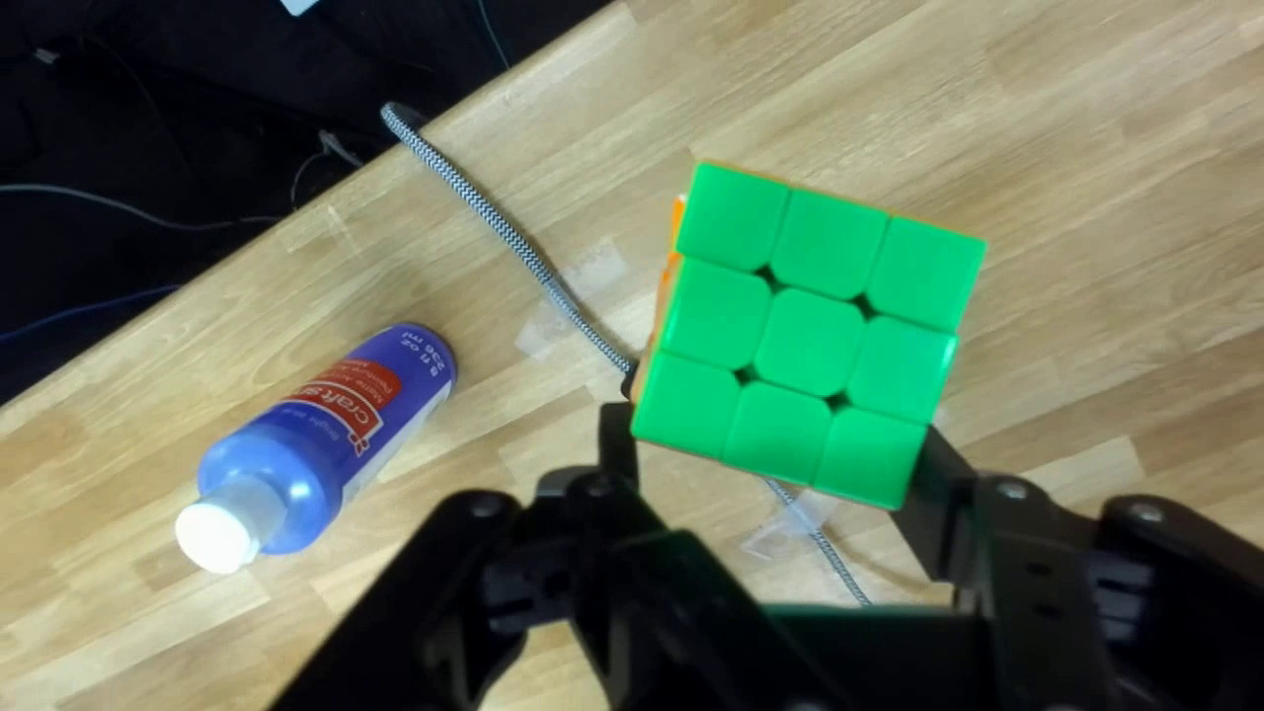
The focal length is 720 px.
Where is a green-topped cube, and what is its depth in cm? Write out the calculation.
Location: (810, 340)
Endpoints: (765, 329), (856, 357)
Size in the image = √((856 − 765)² + (357 − 329)²) = 95 px
Actual size ≈ 1.9 cm
Distance from the camera = focal length × actual size ÷ size in the image = 720 × 1.9 ÷ 95 = 14.4 cm
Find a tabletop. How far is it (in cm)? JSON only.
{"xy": [1087, 248], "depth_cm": 32.5}
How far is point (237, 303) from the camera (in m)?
0.392
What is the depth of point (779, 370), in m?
0.144
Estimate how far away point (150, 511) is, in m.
0.449
